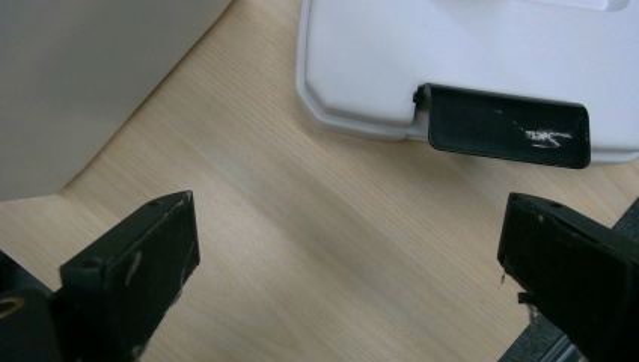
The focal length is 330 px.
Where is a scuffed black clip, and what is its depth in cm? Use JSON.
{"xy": [508, 134], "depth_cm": 13.1}
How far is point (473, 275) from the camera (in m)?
0.178
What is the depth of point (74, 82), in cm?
12.4
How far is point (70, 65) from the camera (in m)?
0.116
